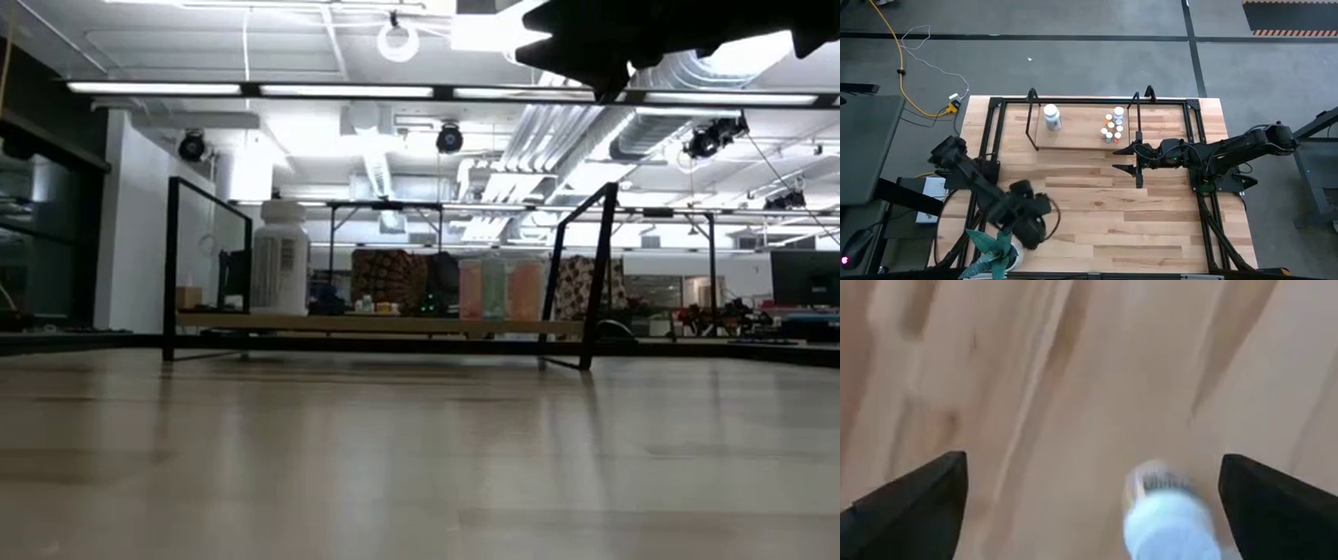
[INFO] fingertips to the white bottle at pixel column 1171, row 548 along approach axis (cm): 11.2
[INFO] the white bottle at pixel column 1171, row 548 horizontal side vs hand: right
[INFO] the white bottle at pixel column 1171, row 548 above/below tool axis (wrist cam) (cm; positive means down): 11.3
